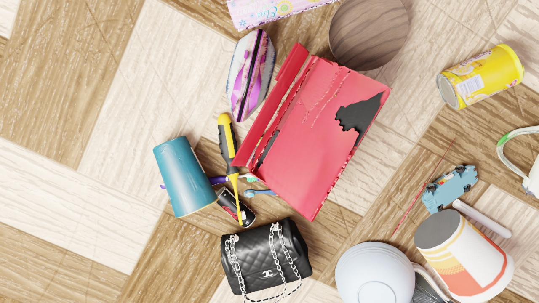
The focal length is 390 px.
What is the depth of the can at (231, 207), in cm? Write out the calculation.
Edges: (217, 191), (252, 223)
Physical span across the line of sight ≈ 8.6 cm
Apparent span = sqrt((252 - 217)^2 + (223 - 191)^2) = 47 px
Distance from the camera = focal length * physical span / apparent span = 390 * 8.6 / 47 = 71.4 cm
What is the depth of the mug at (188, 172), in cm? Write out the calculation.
Edges: (167, 141), (198, 210)
Physical span across the line of sight ≈ 12.7 cm
Apparent span = sqrt((198 - 167)^2 + (210 - 141)^2) = 76 px
Distance from the camera = focal length * physical span / apparent span = 390 * 12.7 / 76 = 65.2 cm
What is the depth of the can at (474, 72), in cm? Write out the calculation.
Edges: (441, 96), (518, 59)
Physical span across the line of sight ≈ 13.3 cm
Apparent span = sqrt((518 - 441)^2 + (96 - 59)^2) = 85 px
Distance from the camera = focal length * physical span / apparent span = 390 * 13.3 / 85 = 61.0 cm
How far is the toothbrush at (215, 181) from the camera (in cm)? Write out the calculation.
Edges: (161, 184), (256, 177)
Physical span across the line of sight ≈ 16.9 cm
Apparent span = sqrt((256 - 161)^2 + (184 - 177)^2) = 95 px
Distance from the camera = focal length * physical span / apparent span = 390 * 16.9 / 95 = 69.4 cm
